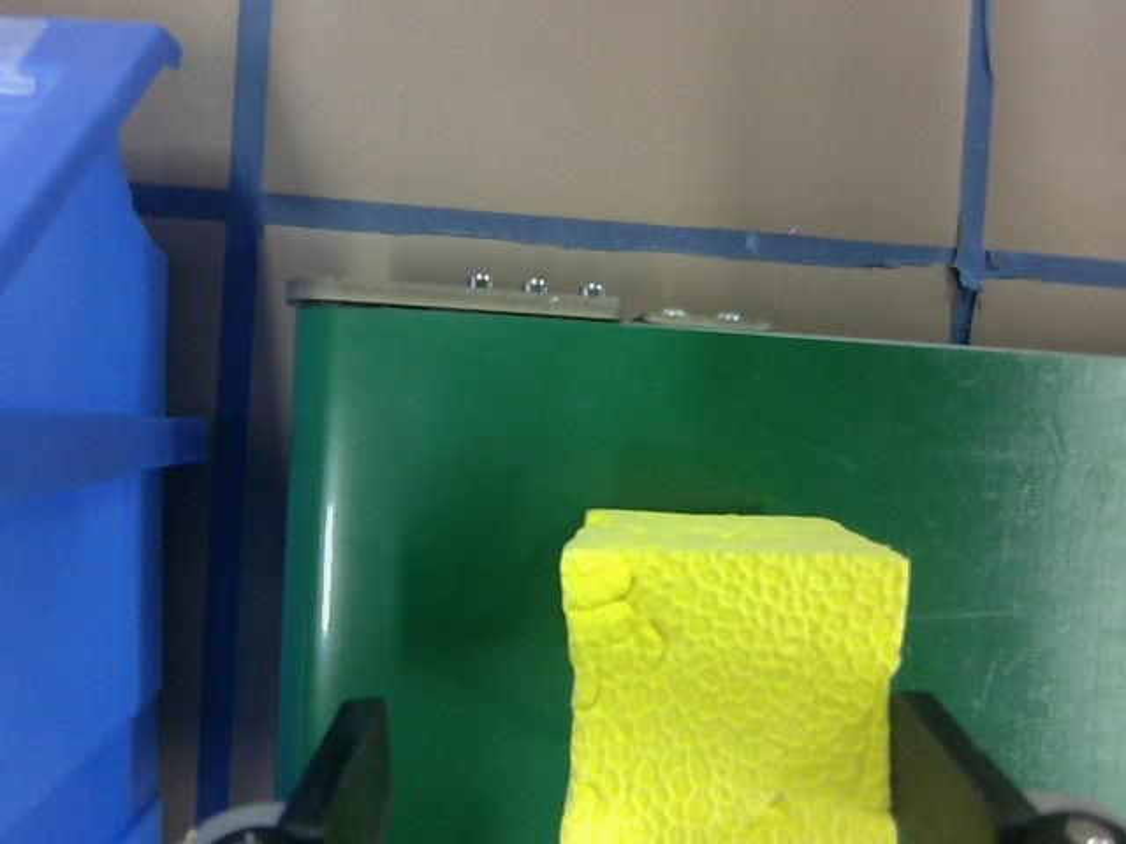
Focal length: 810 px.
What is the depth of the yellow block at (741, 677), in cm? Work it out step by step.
Actual span ≈ 5.6 cm
Endpoints: (571, 676), (892, 678)
Span in the image = √((892 − 571)² + (678 − 676)²) = 321 px
Distance from the camera = focal length × actual span ÷ span in the image = 810 × 5.6 ÷ 321 = 14.1 cm
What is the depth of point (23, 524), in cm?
16.3
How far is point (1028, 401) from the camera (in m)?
0.21
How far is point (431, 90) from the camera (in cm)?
26.1
